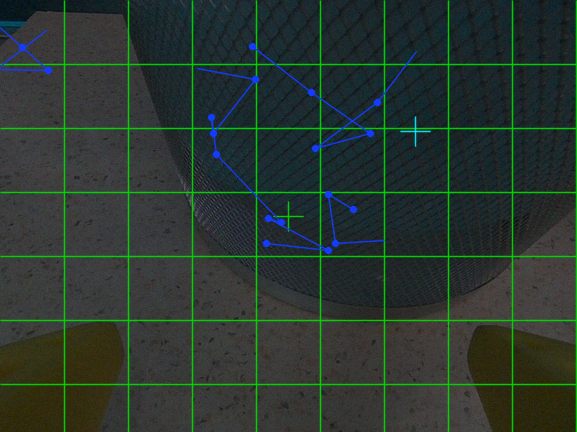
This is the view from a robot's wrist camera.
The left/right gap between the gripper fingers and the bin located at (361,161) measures 18 millimetres to the right.
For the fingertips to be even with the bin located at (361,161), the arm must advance 22 millimetres.
